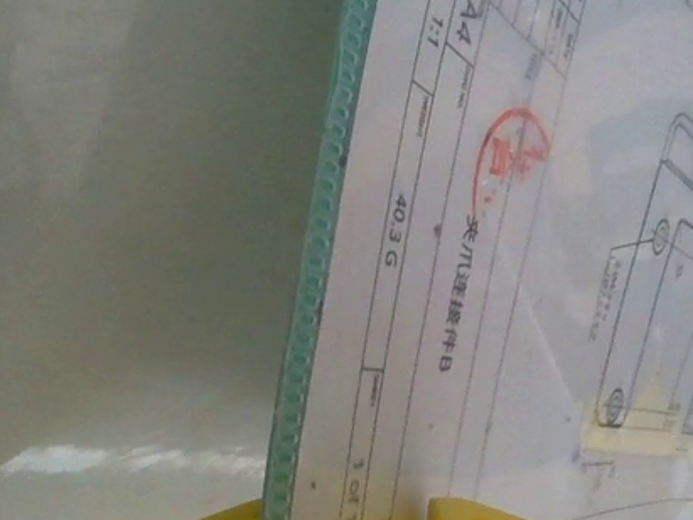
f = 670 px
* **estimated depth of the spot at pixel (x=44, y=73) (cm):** 9
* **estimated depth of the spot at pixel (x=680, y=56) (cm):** 15
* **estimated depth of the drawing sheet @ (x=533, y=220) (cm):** 12
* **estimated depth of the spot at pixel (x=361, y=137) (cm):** 7
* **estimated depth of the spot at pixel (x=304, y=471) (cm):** 7
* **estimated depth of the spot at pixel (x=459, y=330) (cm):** 10
